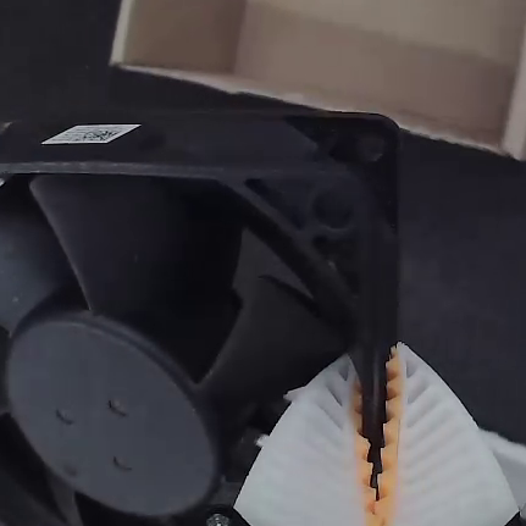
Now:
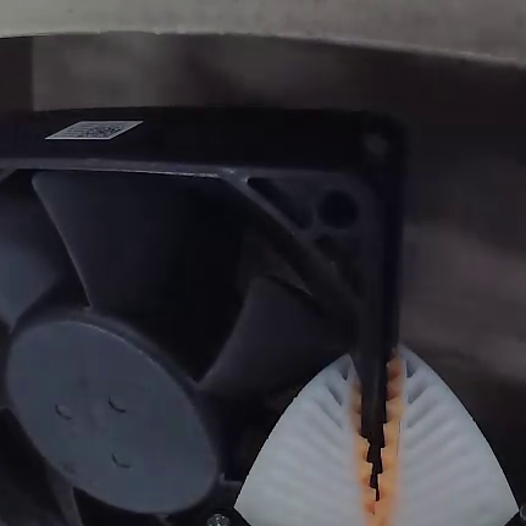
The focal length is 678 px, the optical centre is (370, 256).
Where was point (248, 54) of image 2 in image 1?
out of view
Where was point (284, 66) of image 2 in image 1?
out of view
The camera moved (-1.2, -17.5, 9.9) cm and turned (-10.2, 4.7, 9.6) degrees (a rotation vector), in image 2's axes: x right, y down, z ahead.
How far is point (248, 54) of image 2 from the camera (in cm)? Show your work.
Same point in image 1: out of view, so can't triangulate
Depth ≈ 15.9 cm
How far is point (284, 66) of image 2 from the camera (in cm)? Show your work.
Same point in image 1: out of view, so can't triangulate
Depth ≈ 15.8 cm
